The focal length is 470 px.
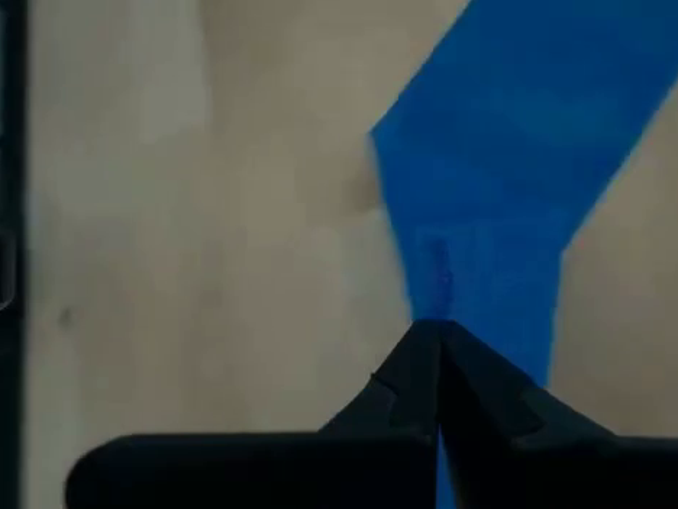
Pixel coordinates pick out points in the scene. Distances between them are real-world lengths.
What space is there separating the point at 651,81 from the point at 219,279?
0.691 ft

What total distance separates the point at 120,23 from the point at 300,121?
0.472 ft

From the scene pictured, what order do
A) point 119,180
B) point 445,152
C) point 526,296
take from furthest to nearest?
point 119,180 → point 445,152 → point 526,296

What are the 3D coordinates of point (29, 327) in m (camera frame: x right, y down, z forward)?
(-0.160, 0.038, 0.261)

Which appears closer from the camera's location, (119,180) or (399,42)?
(399,42)

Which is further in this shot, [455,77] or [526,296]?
[455,77]

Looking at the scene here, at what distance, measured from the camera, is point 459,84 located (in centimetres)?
21.2

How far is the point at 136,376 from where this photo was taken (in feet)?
0.762

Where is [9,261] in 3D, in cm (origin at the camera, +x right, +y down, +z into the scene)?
(-16.9, 0.4, 26.0)

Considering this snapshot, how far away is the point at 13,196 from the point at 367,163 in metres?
0.207

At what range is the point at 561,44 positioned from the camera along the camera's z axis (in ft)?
0.658

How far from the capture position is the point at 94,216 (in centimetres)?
26.4

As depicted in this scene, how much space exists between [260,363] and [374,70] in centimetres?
14.9

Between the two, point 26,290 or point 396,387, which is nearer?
point 396,387

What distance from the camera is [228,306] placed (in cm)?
22.5

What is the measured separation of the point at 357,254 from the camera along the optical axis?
0.209 m

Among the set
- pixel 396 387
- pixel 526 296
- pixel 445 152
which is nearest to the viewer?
pixel 396 387

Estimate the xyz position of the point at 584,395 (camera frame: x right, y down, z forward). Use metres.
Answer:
(0.092, 0.053, 0.166)

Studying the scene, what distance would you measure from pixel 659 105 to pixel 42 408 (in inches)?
12.49

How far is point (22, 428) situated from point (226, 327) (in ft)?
0.390

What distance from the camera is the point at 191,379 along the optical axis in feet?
0.728

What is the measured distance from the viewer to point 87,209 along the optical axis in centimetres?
26.7

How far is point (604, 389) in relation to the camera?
16.3 cm
